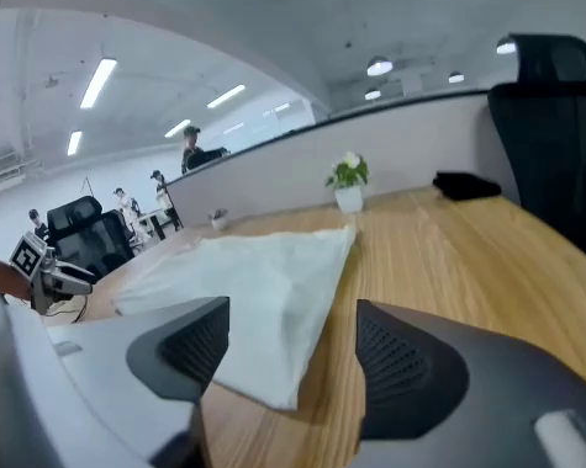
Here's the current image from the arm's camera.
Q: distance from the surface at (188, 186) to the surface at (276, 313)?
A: approximately 80.6 cm
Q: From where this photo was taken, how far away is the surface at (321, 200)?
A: approximately 61.6 cm
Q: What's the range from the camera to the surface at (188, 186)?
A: approximately 79.3 cm
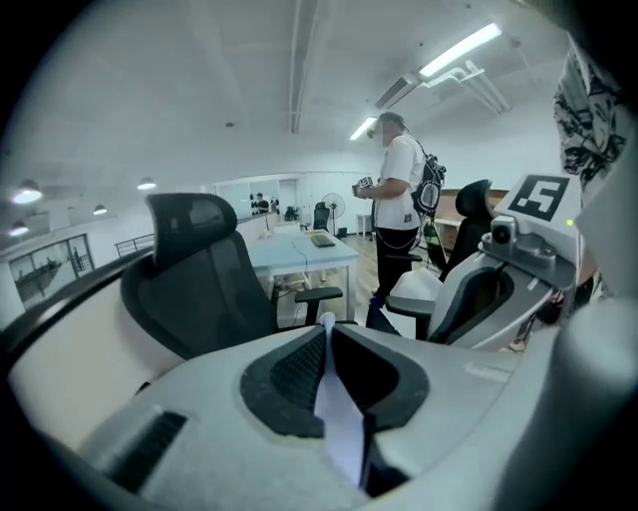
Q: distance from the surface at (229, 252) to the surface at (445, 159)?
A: approximately 417.3 cm
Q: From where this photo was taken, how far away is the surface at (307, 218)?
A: approximately 481.3 cm
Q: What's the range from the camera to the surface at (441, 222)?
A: approximately 272.2 cm
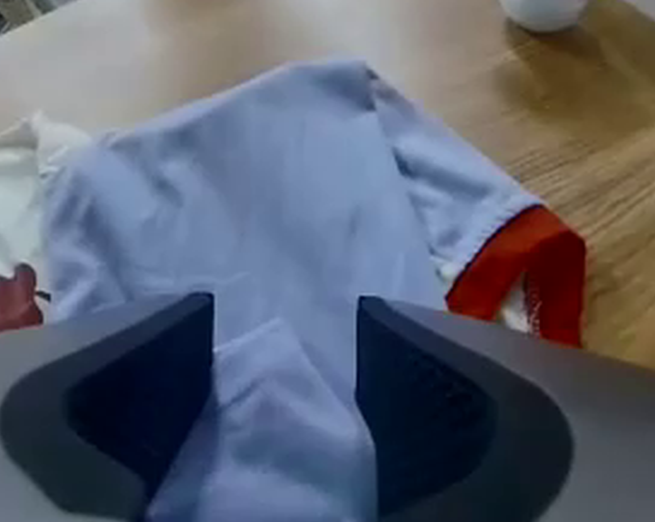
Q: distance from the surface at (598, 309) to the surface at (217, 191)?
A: approximately 17.7 cm
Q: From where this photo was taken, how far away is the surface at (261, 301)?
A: approximately 15.2 cm
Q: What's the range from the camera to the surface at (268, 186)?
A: approximately 17.0 cm
